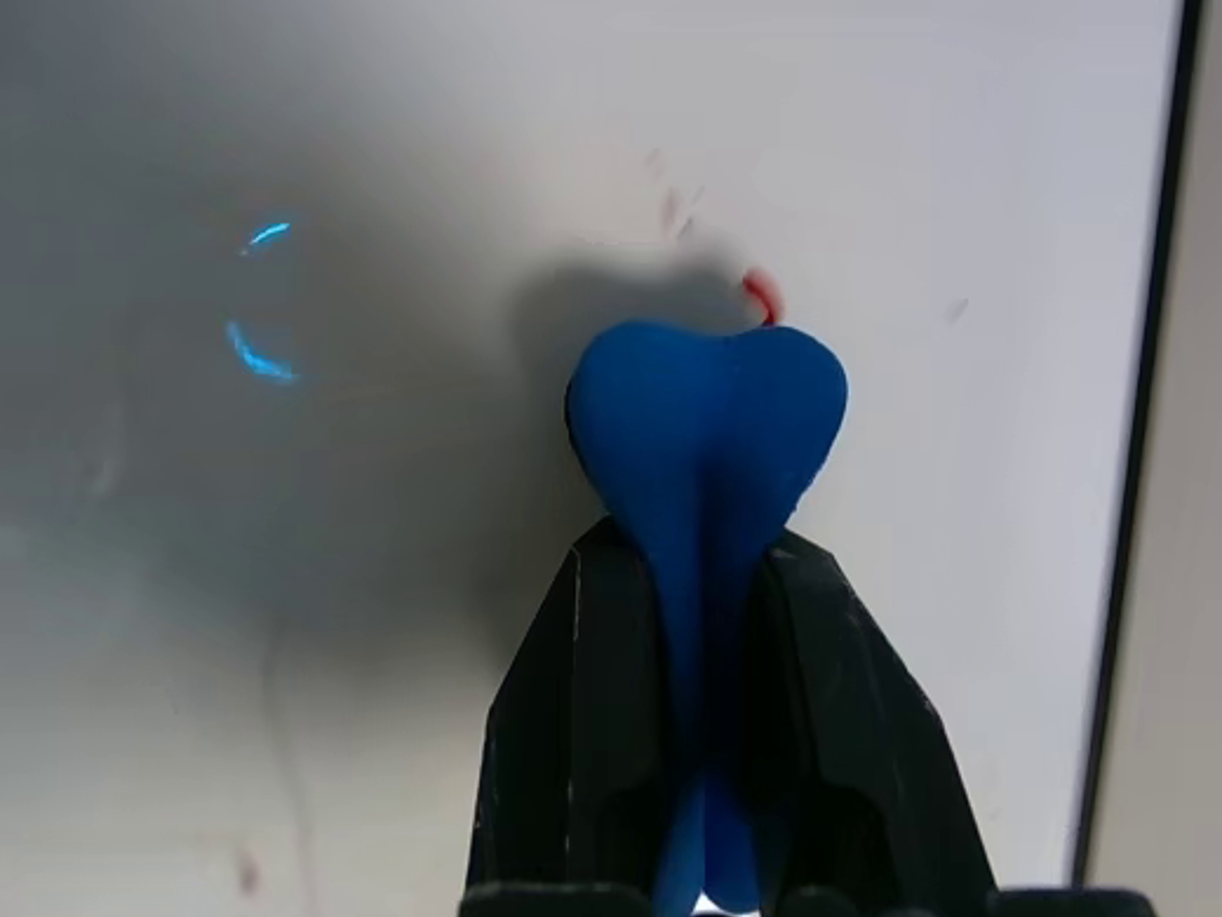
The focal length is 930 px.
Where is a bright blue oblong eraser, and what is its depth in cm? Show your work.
Position in the image: (706, 429)
Endpoints: (707, 332), (707, 892)
Size in the image = 892 - 332 = 560 px
Real size: about 6.9 cm
Depth = focal length * real size / size in the image = 930 * 6.9 / 560 = 11.5 cm
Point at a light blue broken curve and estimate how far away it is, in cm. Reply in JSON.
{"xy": [262, 363], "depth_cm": 12.5}
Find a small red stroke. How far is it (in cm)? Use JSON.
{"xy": [760, 292], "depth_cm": 14.7}
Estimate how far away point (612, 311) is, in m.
0.139
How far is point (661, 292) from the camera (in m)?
0.141
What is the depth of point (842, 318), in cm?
15.3
